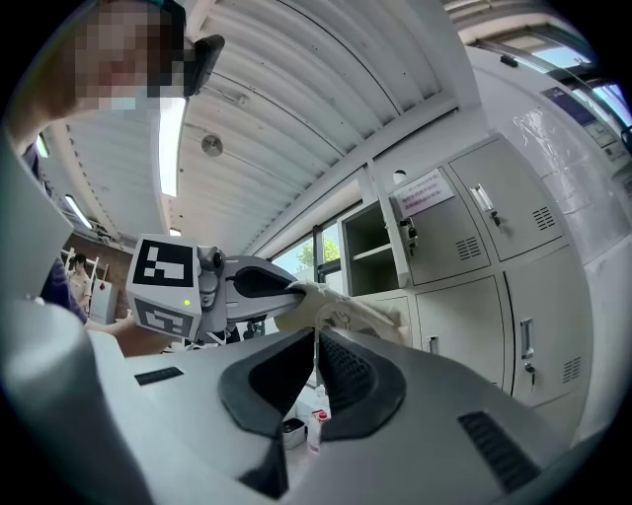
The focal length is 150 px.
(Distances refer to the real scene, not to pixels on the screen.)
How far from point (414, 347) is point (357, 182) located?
1.53m

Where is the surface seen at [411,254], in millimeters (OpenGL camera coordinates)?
(344, -10, -488)

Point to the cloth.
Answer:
(351, 314)

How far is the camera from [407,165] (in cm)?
101.2

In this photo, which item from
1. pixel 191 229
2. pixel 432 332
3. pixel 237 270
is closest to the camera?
pixel 237 270

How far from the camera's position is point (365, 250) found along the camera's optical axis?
0.92m

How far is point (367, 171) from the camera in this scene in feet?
4.39

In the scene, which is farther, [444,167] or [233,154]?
[233,154]

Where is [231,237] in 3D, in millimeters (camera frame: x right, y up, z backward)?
(-1886, 337, -3060)

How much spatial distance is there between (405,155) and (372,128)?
466 millimetres

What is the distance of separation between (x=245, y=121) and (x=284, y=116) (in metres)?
0.38

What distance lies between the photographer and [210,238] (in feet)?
9.92

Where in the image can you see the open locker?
[376,247]

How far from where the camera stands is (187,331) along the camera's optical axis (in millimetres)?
103

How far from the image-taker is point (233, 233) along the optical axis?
2909mm

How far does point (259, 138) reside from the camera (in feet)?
4.11

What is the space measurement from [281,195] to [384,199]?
194.7cm

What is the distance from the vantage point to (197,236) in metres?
2.90

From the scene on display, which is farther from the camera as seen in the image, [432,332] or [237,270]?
[432,332]
